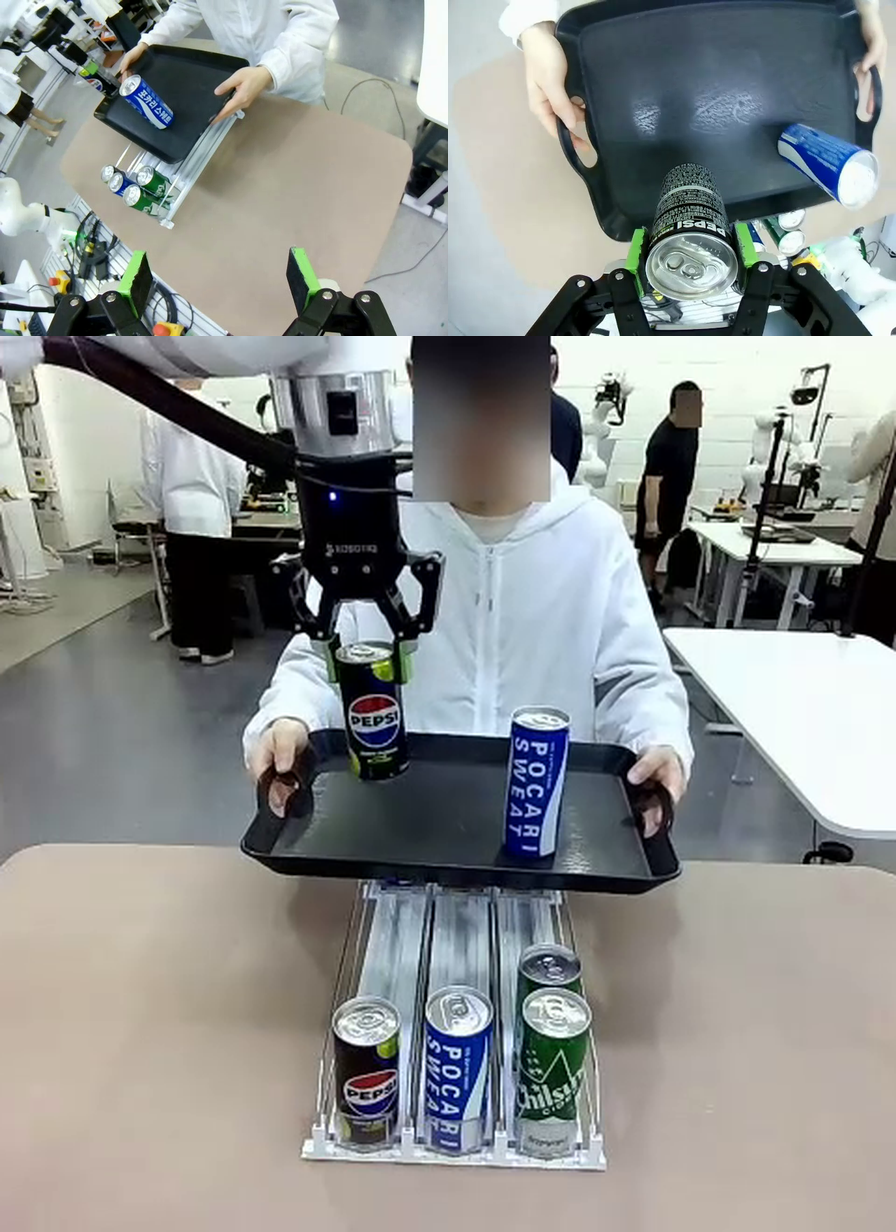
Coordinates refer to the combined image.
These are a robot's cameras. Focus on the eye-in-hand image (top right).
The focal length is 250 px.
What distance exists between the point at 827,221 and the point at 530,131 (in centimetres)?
72.3

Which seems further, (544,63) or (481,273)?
(481,273)

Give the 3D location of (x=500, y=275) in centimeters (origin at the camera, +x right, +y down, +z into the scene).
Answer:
(-115.6, 63.4, 129.4)

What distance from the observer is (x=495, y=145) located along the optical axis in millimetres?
463

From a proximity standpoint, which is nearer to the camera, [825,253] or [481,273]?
[825,253]

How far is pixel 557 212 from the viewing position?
52.4cm

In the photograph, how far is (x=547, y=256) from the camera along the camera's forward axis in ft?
1.865

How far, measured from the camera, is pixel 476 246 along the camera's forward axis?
1.194 metres

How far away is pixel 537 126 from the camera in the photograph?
45.6cm

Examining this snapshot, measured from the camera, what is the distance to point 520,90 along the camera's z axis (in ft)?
1.402

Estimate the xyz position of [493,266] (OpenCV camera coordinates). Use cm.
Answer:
(-115.8, 54.9, 124.0)

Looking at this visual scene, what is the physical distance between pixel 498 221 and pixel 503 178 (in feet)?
0.417

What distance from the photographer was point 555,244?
1.819 ft

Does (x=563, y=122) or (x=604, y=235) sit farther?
(x=604, y=235)

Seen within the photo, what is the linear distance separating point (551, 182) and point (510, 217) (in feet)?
0.559

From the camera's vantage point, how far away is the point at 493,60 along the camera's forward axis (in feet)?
1.300

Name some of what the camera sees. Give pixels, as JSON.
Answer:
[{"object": "Pepsi can", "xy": [689, 231]}, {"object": "tray", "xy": [714, 106]}]

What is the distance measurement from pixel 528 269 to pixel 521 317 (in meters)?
1.536
